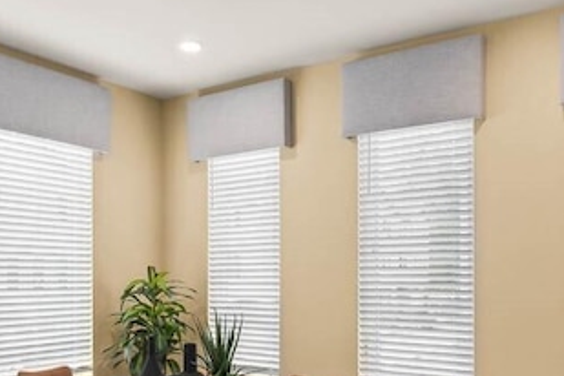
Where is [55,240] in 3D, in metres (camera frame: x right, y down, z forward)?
(-1.53, 0.36, 4.39)

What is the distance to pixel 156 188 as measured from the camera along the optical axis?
517 centimetres

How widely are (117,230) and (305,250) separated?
145 cm

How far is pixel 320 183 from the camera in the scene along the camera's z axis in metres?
4.37

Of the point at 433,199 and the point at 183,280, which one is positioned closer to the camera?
the point at 433,199

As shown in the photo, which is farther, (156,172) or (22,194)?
(156,172)

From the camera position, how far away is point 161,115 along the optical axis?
5.29m

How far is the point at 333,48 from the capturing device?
4.22 metres

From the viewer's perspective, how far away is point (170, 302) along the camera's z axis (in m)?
4.82

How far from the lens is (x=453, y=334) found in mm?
3748

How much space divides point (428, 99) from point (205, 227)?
1.94 m

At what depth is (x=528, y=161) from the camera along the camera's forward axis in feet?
11.8

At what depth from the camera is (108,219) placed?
15.6 feet

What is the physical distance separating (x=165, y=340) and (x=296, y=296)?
974mm

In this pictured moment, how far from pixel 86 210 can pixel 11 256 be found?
0.67 meters

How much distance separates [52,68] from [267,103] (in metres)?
1.45

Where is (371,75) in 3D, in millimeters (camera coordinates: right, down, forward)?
(547, -675, 4142)

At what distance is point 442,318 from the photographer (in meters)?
3.80

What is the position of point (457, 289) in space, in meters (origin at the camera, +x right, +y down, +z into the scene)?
(1.01, 0.59, 3.77)

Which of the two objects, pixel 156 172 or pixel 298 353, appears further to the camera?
pixel 156 172

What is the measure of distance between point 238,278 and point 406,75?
5.98 feet
